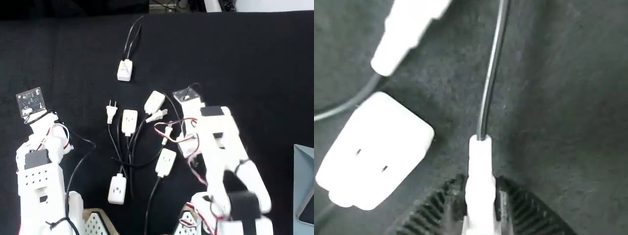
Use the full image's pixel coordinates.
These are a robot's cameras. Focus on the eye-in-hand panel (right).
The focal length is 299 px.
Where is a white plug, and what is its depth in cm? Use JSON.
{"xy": [481, 160], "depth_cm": 11.8}
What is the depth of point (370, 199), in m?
0.129
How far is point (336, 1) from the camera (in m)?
0.105
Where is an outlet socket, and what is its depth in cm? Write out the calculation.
Position in the image: (373, 153)
Opposite edges: (340, 133), (403, 180)
Size in pixels = sqrt((403 - 340)^2 + (180 - 133)^2) = 79 px
True size ≈ 3.0 cm
Depth = focal length * true size / size in pixels = 299 * 3.0 / 79 = 11.4 cm
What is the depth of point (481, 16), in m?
0.105
